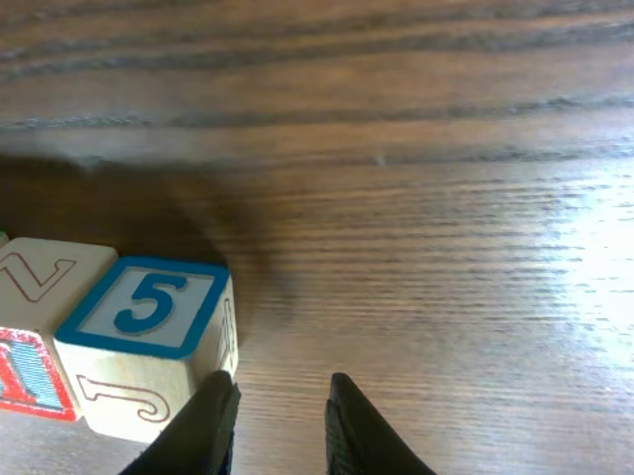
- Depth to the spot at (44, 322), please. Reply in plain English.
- The camera depth at the spot at (44, 322) is 8.3 cm.
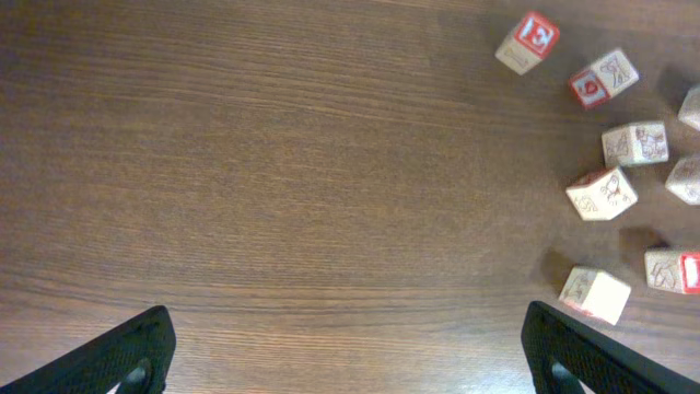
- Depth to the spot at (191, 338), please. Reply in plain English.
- The camera depth at the spot at (191, 338) is 27.1 cm.
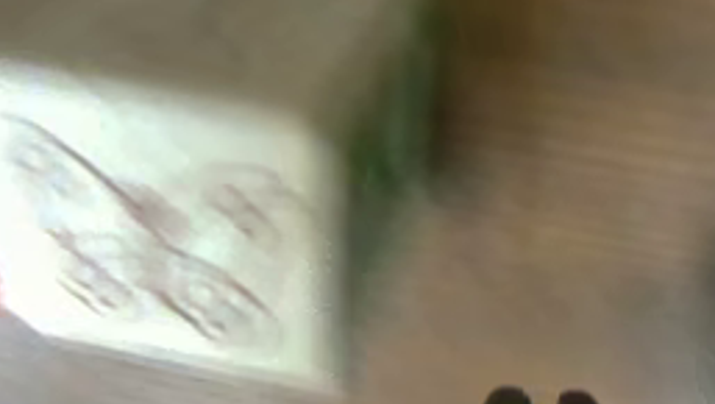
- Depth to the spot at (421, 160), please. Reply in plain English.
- The camera depth at the spot at (421, 160) is 10.2 cm.
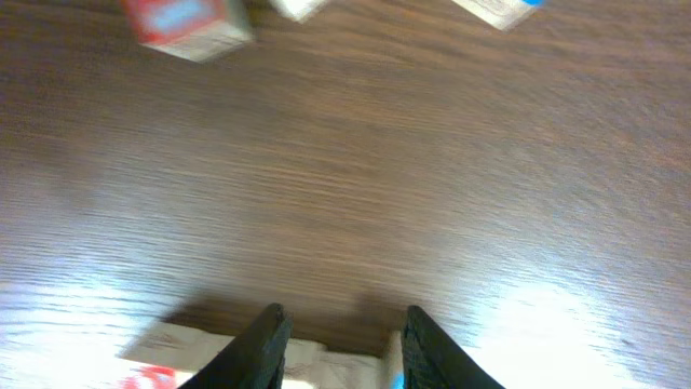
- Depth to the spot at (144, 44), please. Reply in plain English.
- The camera depth at the spot at (144, 44) is 15.8 cm.
